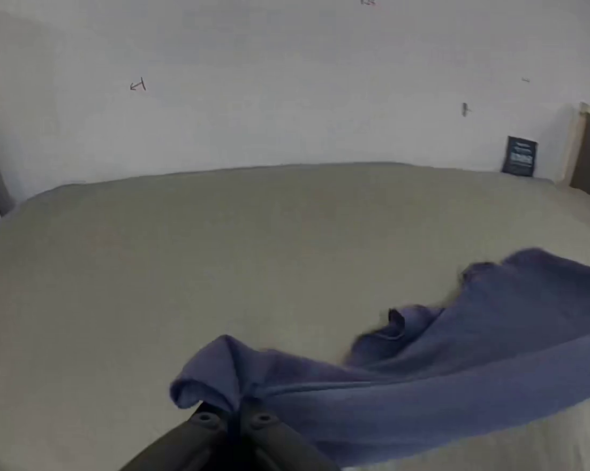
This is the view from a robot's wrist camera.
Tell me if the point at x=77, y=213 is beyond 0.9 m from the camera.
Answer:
No.
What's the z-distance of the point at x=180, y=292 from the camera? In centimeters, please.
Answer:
I'd estimate 37.6 cm.
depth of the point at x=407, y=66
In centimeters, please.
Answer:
Around 77.1 cm.
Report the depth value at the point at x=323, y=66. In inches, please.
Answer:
29.8 in from the camera.
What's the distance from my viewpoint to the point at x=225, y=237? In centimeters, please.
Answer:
49.6 cm or so.
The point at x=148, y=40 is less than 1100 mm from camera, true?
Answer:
Yes.
